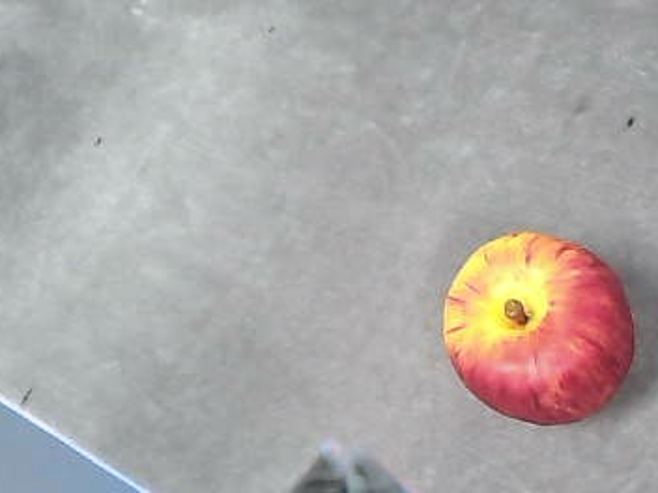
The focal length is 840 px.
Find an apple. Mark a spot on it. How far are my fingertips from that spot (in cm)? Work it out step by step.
Where the fingertips would meet: pixel (345, 473), depth ≈ 13.4 cm
Apple: pixel (539, 327), depth ≈ 30.0 cm
Ahead = object depth - fingertip depth = 30.0 - 13.4 = 16.6 cm
Right of the fingertips ≈ 6.9 cm
Down from the fingertips ≈ -2.0 cm
Straight-line distance = sqrt(ahead^2 + right^2 + down^2) = sqrt(16.6^2 + 6.9^2 + (-2.0)^2) = 18.1 cm
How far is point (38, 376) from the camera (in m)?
0.447
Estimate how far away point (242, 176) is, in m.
0.453
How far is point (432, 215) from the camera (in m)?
0.404
